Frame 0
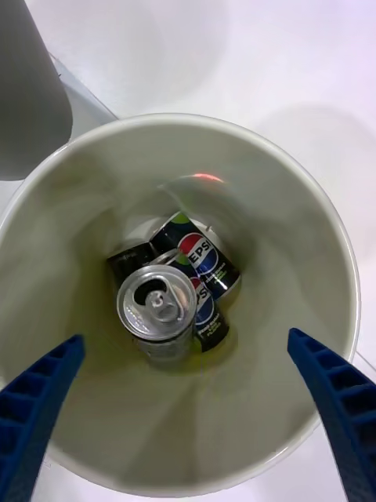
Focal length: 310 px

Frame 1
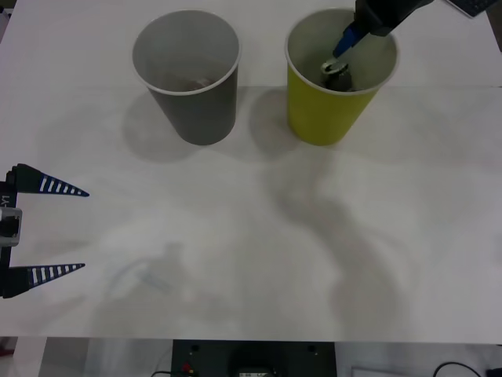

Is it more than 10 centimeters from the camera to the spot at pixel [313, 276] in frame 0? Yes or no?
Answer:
Yes.
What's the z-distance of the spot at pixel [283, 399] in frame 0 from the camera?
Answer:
Around 19.7 centimeters.
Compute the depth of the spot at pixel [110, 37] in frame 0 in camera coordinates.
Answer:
Around 39.4 centimeters.
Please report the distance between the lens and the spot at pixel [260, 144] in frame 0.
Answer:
Around 17.3 centimeters.
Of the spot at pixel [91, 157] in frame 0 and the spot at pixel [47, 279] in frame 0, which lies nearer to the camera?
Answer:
The spot at pixel [91, 157] in frame 0.
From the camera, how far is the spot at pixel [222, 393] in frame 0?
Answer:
Around 24.1 centimeters.
